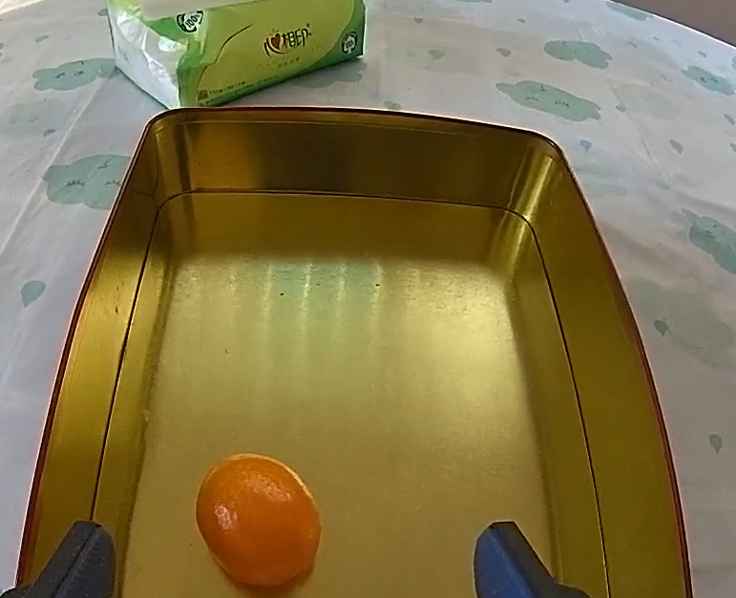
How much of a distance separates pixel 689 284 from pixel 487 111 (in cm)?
15.7

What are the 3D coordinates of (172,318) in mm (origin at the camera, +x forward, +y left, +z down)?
(223, 77, 7)

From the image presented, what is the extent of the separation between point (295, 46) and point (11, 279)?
201mm

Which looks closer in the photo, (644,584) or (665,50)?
(644,584)

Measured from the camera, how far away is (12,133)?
297 mm

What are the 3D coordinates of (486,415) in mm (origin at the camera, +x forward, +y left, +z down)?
(214, -45, 42)

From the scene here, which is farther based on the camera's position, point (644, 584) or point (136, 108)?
point (136, 108)

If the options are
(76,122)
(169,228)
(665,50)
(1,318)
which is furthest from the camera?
(665,50)

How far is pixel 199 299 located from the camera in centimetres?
23.0

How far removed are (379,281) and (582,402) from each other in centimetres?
9.7

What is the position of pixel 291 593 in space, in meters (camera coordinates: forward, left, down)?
(0.164, 0.022, 0.090)

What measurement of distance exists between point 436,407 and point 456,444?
0.053ft

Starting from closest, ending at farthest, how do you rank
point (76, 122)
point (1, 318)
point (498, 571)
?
point (498, 571) → point (1, 318) → point (76, 122)

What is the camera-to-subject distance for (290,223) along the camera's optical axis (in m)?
0.262

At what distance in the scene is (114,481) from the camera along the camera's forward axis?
17.7 centimetres

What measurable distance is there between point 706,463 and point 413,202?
0.582ft

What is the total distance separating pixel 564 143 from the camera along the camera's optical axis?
13.27 inches

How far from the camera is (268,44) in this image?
1.005 ft

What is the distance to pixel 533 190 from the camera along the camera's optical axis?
26.4 cm

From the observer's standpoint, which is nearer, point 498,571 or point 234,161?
point 498,571

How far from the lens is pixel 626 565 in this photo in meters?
0.166

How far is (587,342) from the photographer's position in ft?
0.714

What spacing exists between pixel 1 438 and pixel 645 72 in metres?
0.514
